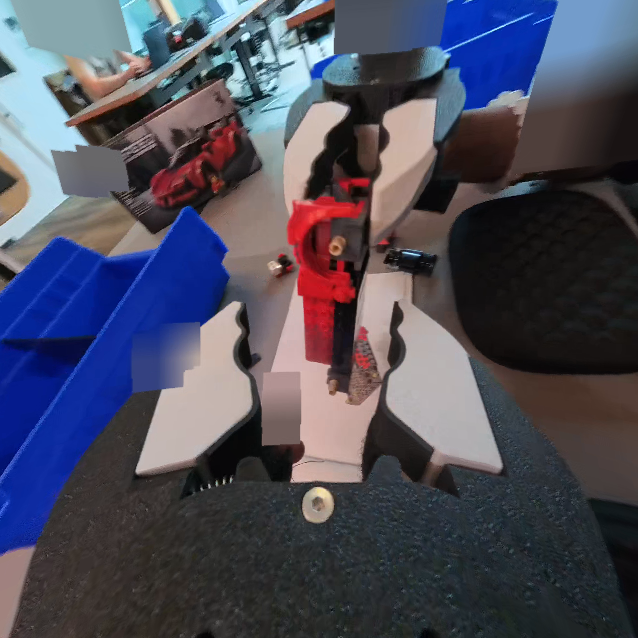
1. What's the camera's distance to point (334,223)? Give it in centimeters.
Depth: 10.9 centimeters.
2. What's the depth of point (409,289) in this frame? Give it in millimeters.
It's roughly 259 millimeters from the lens.
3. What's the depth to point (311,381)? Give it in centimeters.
Depth: 23.7 centimeters.
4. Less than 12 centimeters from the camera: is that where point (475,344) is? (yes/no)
No
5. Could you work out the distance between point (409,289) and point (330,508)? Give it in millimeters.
My estimate is 234 millimeters.
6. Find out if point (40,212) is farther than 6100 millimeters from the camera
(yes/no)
No
